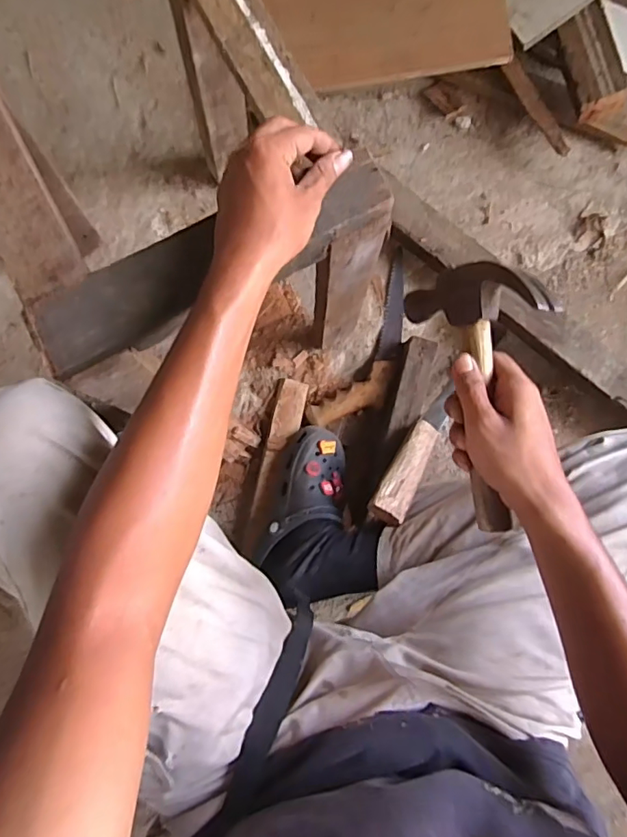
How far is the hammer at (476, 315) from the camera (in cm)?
42.3
